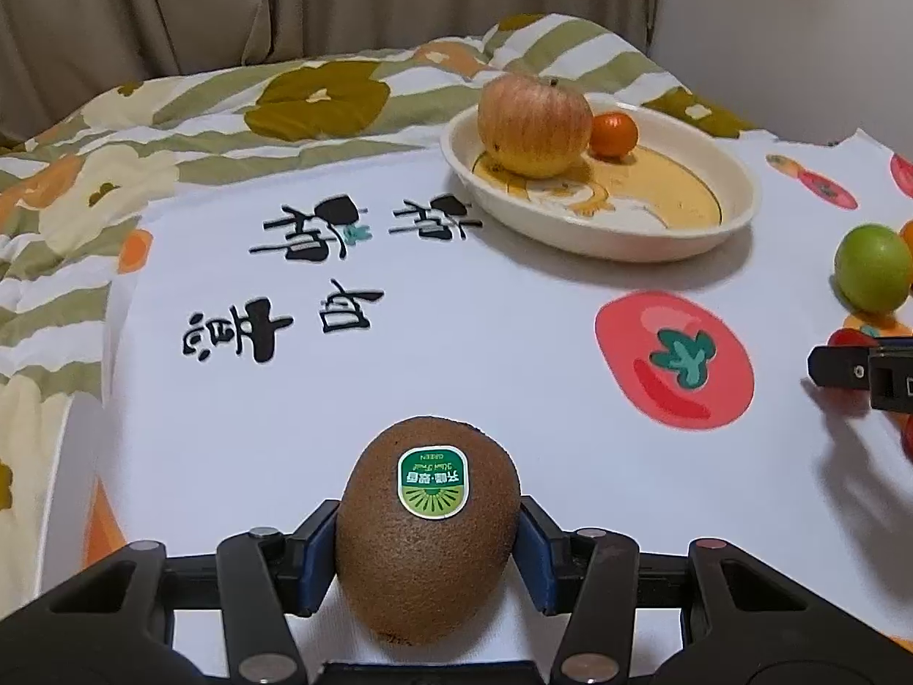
If the photo is revealed on screen with an upward wipe, which of the apple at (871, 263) or the kiwi shows up first? the kiwi
Tapping the apple on its right side as the camera sees it: will that move the apple away from the tomato at (672, 356)? no
Suppose you tipped the photo onto its side so its top edge faced right. Which of the tomato at (672, 356) or the kiwi would sit nearer the left edge? the kiwi
In a copy of this image mirrored top-to-bottom, is the kiwi to the right or left of the apple? left
Applying a synthetic depth-of-field filter focused right near the lens, which would lose less detail, the apple or the kiwi? the kiwi
If you number the objects in this photo along a horizontal line so that the tomato at (672, 356) gets a smaller number than the kiwi, do you start counting from the right or left? right
